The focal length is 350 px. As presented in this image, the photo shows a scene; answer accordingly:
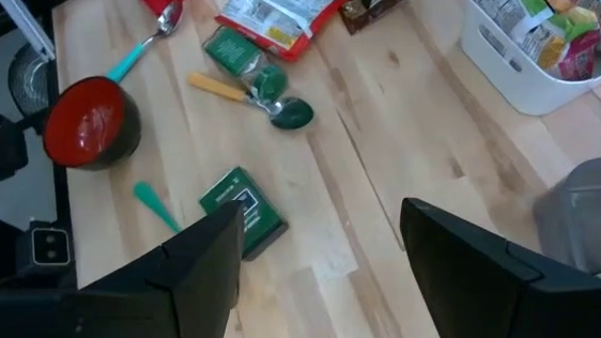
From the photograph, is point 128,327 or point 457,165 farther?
point 457,165

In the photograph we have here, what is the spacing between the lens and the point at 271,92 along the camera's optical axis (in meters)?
0.39

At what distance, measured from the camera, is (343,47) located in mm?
415

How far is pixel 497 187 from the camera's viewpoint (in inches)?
13.07

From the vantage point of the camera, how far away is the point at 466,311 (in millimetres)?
75

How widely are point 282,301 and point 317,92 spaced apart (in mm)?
231

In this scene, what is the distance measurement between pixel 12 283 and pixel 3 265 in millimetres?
25

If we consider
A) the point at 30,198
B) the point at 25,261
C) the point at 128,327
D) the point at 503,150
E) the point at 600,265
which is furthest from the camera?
the point at 30,198

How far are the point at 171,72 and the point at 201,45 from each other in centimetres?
5.5

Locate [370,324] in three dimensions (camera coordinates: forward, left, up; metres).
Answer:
(0.326, -0.065, -0.143)

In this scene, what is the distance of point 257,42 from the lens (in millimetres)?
412

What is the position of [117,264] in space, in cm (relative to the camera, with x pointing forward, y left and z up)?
(40.6, 21.5, -11.2)

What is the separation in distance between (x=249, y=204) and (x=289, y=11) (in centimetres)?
23.1

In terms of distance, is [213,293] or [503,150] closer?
[213,293]

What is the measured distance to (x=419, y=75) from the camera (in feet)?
1.25

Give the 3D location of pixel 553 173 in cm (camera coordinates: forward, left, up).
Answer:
(32.4, -23.5, -0.4)

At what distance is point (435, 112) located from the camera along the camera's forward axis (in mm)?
366

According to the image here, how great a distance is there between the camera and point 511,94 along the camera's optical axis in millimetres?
336

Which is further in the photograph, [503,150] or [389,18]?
[389,18]

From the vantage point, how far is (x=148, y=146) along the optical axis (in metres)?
0.44

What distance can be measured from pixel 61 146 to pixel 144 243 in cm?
15.3

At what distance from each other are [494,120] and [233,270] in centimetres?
34.2

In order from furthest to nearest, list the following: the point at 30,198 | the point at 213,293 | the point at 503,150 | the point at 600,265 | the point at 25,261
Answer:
the point at 30,198 > the point at 25,261 > the point at 503,150 > the point at 600,265 > the point at 213,293
